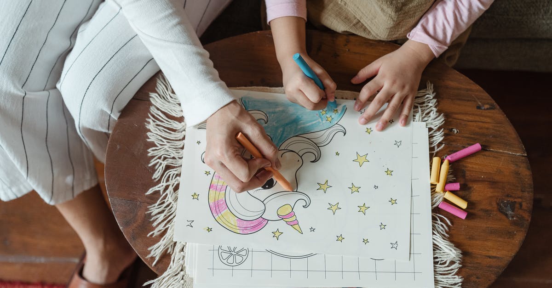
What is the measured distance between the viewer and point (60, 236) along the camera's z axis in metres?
1.08

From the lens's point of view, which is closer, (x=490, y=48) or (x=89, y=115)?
(x=89, y=115)

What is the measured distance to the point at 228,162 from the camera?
58 cm

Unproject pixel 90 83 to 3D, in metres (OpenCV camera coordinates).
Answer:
(-0.31, -0.10, 0.66)

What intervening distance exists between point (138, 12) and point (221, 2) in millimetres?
230

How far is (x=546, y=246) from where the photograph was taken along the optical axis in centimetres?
106

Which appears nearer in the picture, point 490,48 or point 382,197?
point 382,197

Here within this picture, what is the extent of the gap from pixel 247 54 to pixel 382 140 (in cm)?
28

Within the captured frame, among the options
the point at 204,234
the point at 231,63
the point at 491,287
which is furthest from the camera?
the point at 491,287

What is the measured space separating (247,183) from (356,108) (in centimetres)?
22

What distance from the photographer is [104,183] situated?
1129mm

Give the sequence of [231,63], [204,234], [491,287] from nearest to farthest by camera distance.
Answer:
[204,234] → [231,63] → [491,287]

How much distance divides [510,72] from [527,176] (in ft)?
2.55

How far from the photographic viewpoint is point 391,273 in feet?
1.92

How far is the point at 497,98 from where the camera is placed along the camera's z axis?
1.22 m

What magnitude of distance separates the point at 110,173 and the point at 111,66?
0.18 metres

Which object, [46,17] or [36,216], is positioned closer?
[46,17]

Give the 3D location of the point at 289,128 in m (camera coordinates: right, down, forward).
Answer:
(0.02, -0.03, 0.66)

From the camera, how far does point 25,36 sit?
683mm

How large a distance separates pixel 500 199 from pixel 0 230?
1.21m

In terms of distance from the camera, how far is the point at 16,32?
2.21 ft

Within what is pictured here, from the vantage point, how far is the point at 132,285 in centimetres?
100

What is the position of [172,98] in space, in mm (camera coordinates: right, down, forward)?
(-176, -78, 674)
